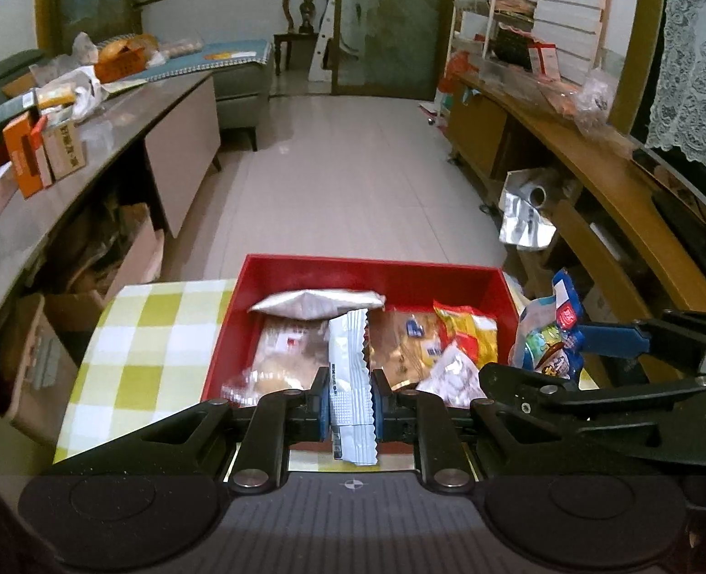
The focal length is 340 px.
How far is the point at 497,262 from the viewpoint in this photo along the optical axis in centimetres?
91.7

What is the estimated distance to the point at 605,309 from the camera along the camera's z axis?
0.553 metres

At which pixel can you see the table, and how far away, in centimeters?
(140, 336), 35.4 centimeters

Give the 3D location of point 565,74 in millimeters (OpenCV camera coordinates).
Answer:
(730, -744, 836)

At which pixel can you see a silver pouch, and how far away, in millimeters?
(316, 304), 339 millimeters

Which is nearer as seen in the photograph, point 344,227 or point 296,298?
point 296,298

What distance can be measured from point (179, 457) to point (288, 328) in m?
0.303

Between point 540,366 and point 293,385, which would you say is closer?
point 540,366

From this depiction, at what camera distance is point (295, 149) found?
53.26 inches

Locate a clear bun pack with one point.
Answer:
(272,350)

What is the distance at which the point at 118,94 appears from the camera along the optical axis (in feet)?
2.636

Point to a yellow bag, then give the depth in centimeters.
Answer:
[470,330], 32.4 centimeters

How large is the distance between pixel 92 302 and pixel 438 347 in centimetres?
51.8

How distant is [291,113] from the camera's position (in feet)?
5.651

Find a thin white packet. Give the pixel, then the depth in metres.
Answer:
(349,378), 0.120 metres

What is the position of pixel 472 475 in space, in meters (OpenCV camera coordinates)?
(0.024, 0.037, 0.058)

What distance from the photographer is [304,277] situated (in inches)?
14.81

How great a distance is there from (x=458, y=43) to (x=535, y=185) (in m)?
1.069

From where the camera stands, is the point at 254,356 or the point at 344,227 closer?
the point at 254,356

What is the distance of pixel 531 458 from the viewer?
0.194 ft

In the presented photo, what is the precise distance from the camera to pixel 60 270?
45.5cm

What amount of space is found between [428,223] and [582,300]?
1.713ft

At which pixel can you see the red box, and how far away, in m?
(367, 275), 0.373 m
